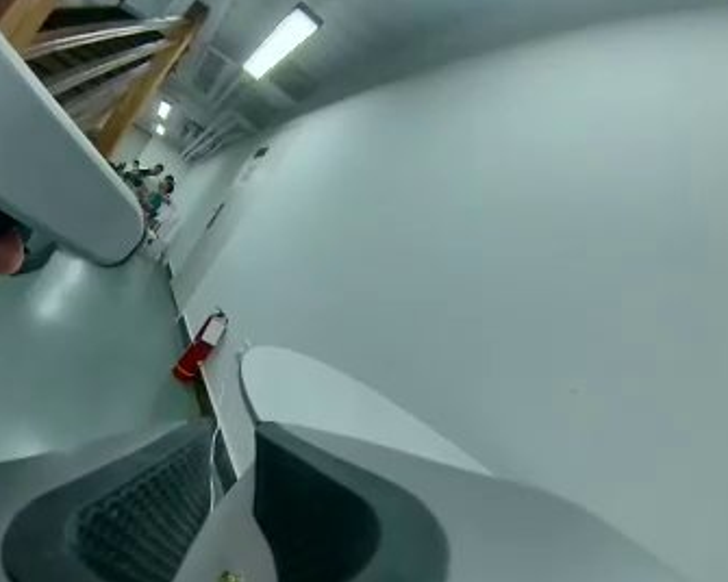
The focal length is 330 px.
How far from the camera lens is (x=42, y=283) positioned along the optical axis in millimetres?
1528

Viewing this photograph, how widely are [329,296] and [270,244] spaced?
853 millimetres

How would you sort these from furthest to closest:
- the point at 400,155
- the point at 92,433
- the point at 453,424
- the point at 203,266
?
the point at 203,266 > the point at 400,155 > the point at 92,433 > the point at 453,424

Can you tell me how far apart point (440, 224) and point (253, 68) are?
8.337 feet

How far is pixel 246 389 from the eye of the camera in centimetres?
30.0

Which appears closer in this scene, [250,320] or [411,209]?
[411,209]

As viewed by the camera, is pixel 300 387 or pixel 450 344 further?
pixel 450 344

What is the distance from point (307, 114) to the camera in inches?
113.47

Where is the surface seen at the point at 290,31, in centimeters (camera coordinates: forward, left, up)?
(188.5, 38.0, 181.5)

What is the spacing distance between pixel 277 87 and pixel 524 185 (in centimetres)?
292.4

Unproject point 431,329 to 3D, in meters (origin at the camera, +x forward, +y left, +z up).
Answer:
(1.014, -0.199, -0.111)

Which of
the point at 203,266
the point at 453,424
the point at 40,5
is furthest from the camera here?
the point at 203,266

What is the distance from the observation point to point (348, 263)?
1.421 m

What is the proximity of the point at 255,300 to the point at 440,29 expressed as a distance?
82.44 inches

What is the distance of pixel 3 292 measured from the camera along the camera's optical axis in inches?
44.24

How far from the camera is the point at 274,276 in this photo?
180.0 cm

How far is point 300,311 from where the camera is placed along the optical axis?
1.477 metres

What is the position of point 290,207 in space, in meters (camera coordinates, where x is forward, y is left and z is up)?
(2.105, 0.469, 0.558)

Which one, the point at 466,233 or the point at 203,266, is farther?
the point at 203,266

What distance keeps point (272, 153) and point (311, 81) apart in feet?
2.840

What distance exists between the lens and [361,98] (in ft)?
7.175

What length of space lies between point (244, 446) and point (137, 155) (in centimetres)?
592.3

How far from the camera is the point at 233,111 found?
379.7 cm
